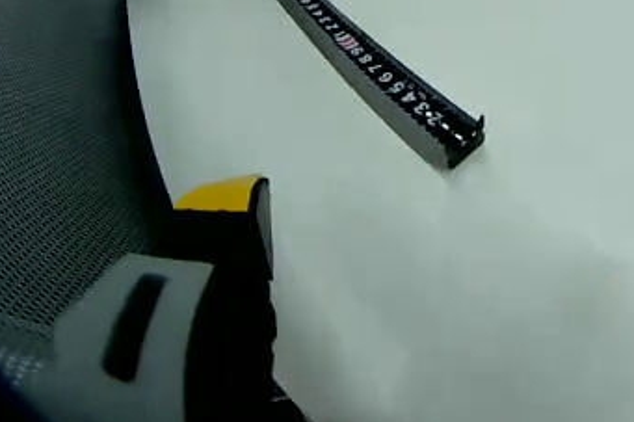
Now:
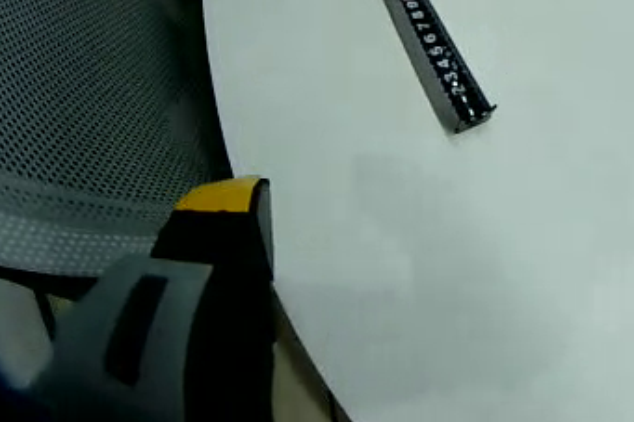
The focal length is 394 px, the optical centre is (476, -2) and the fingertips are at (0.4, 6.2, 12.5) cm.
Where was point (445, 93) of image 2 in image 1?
[421, 127]
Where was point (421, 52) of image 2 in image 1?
[380, 95]
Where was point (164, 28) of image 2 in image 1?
[123, 158]
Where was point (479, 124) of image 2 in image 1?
[474, 149]
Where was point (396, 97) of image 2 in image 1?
[368, 145]
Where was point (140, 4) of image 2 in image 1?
[95, 140]
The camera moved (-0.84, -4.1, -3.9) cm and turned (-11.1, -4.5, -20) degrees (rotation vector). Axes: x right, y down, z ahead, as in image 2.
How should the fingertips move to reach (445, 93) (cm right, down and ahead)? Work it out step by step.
Same point in image 1: (421, 127)
Lens distortion: small
Without the rotation = (421, 127) rotated by (11.1, 4.5, 20) degrees = (427, 27)
Parallax in y = 27 - 93 = -66 px
Pixels from centre = 27 - (-2) = 29 px
Depth = (focal length * move down - pixels from centre * move ahead) / parallax = (394 * (-4.1) - 29 * (-3.9)) / (-66) = (-1615.4 - (-113.1)) / (-66) = -1502.3 / (-66) = 22.8 cm
Right of the camera ~ -1.8 cm
Down from the camera ~ 5.7 cm
Offset = (right, down, depth) - fingertips = (-1.8, 5.7, 22.8) - (0.4, 6.2, 12.5) = (-2.2, -0.5, 10.3) cm
Between the fingers? no
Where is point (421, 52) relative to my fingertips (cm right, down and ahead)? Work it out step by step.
Same point in image 1: (380, 95)
Lens distortion: small
Without the rotation = (380, 95) rotated by (11.1, 4.5, 20) degrees = (400, -14)
Parallax in y = -14 - 52 = -66 px
Pixels from centre = -14 - (-2) = -12 px
Depth = (focal length * move down - pixels from centre * move ahead) / parallax = (394 * (-4.1) - (-12) * (-3.9)) / (-66) = (-1615.4 - 46.8) / (-66) = -1662.2 / (-66) = 25.2 cm
Right of the camera = (x - centre x) * depth / focal length = (421 - 476) * 25.2 / 394 = -3.5 cm
Down from the camera = (y - centre y) * depth / focal length = (52 - (-2)) * 25.2 / 394 = 3.5 cm
Offset = (right, down, depth) - fingertips = (-3.5, 3.5, 25.2) - (0.4, 6.2, 12.5) = (-3.9, -2.7, 12.7) cm
Between the fingers? no
